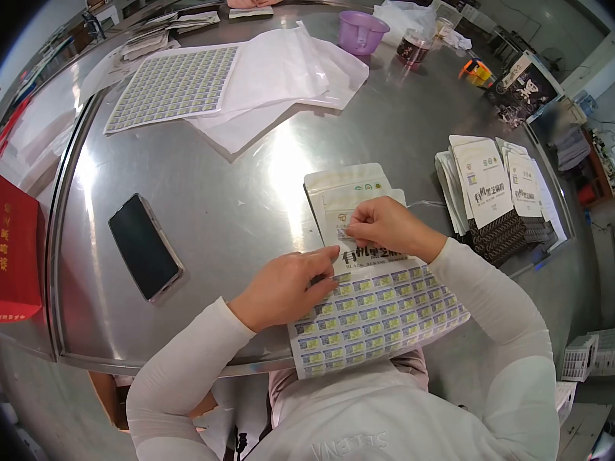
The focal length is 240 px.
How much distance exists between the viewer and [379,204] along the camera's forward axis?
0.287 m

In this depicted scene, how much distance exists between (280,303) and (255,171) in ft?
0.710

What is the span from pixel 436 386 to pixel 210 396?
1.178 m

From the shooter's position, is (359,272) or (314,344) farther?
(359,272)

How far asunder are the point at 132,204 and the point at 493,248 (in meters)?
0.630

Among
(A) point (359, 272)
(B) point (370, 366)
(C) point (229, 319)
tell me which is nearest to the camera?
(C) point (229, 319)

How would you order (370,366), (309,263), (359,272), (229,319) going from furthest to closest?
(370,366)
(359,272)
(309,263)
(229,319)

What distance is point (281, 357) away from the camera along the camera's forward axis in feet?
0.908

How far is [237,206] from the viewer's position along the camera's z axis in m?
0.339

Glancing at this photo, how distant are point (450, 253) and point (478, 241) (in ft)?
0.591

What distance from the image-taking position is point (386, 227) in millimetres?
274

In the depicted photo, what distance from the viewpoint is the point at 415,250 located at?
250 millimetres

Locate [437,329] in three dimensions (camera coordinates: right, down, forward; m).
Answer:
(0.196, 0.150, 0.299)

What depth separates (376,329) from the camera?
0.281m

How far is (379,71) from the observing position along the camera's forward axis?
505 millimetres

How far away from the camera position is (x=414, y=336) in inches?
11.39

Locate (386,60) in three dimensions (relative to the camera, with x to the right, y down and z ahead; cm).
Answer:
(22.3, -50.8, 54.3)

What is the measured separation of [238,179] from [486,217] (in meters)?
0.441

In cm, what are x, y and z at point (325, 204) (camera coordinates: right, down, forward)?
(2.5, -3.8, 33.9)

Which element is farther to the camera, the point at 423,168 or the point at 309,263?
the point at 423,168

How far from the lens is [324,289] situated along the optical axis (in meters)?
0.268

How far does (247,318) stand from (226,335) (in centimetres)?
2.8
